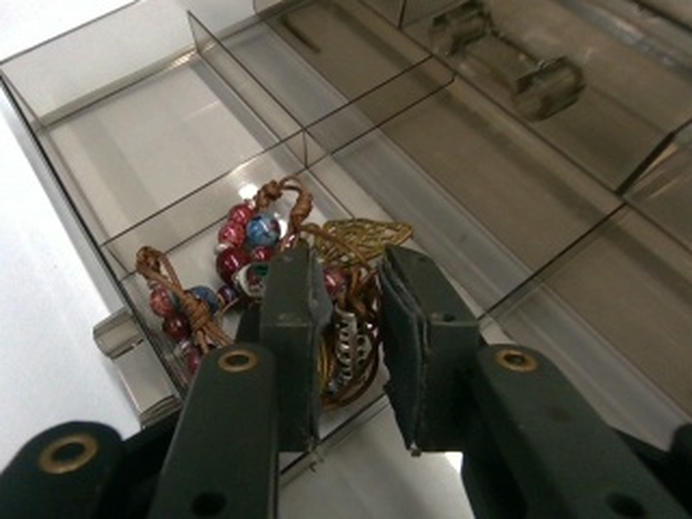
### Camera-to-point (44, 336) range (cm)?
Around 12.4 cm.

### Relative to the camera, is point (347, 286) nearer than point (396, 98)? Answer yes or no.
Yes.

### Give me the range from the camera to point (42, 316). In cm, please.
Around 12.6 cm.

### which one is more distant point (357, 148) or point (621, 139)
Point (357, 148).

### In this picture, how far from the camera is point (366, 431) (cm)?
Around 11.7 cm.

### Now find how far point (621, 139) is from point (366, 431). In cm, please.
Around 8.6 cm.

